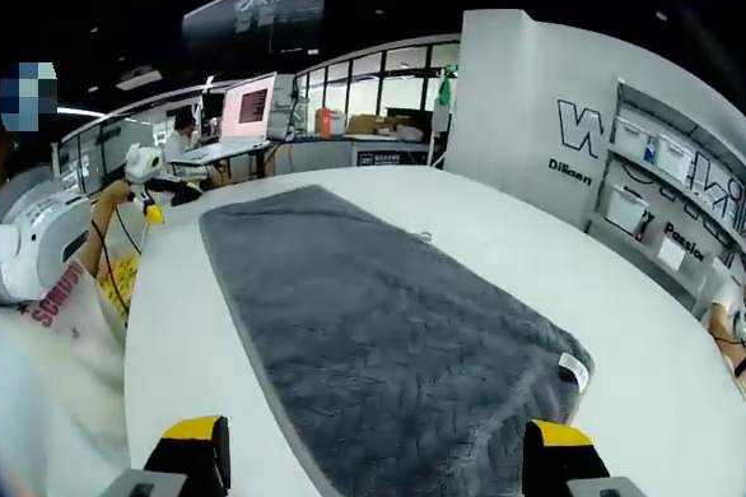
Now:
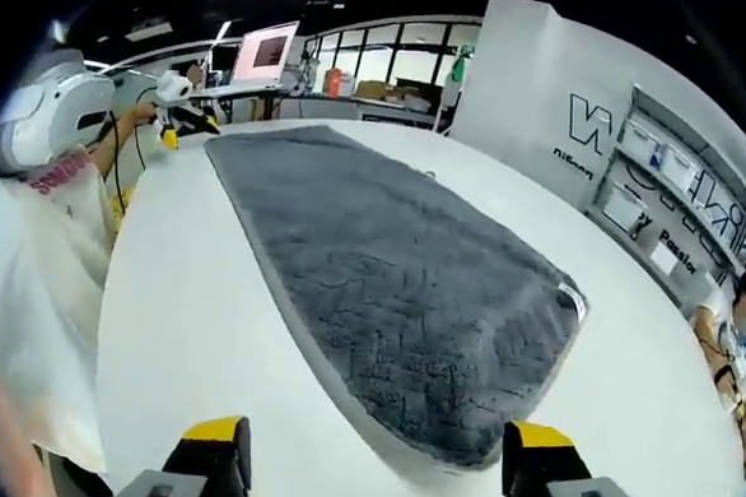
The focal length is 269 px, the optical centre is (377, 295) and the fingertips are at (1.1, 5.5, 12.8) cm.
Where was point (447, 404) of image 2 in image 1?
out of view
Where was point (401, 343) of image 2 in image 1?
[398, 466]
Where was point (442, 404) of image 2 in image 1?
out of view
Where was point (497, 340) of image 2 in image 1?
[491, 444]
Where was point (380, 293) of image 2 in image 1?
[377, 416]
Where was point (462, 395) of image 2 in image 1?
out of view
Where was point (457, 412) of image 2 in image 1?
out of view
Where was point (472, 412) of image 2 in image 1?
out of view
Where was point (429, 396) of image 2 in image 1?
out of view
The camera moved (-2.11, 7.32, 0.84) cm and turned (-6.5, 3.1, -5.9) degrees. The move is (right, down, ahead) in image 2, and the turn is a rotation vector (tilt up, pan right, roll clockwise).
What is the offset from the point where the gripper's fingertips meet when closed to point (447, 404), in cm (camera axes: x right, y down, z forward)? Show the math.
In image 1: out of view, so can't triangulate
Estimated depth ≈ 13.7 cm
Right of the camera ≈ 3.9 cm
Down from the camera ≈ 6.0 cm
From the fingertips = (right, down, depth) − fingertips = (3.9, 6.0, 13.7) − (1.1, 5.5, 12.8) = (2.8, 0.5, 0.9) cm
Is that point where the fingertips would close? maybe
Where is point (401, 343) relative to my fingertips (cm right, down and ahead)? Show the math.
In image 1: (398, 466)
Lens distortion: too large to triangulate
Estimated depth ≈ 16.5 cm
Right of the camera = (x − centre x) × depth ÷ focal length = (401 − 377) × 16.5 ÷ 269 = 1.5 cm
Down from the camera = (y − centre y) × depth ÷ focal length = (343 − 295) × 16.5 ÷ 269 = 2.9 cm
From the fingertips = (right, down, depth) − fingertips = (1.5, 2.9, 16.5) − (1.1, 5.5, 12.8) = (0.4, -2.6, 3.7) cm
Is that point where the fingertips would close? no
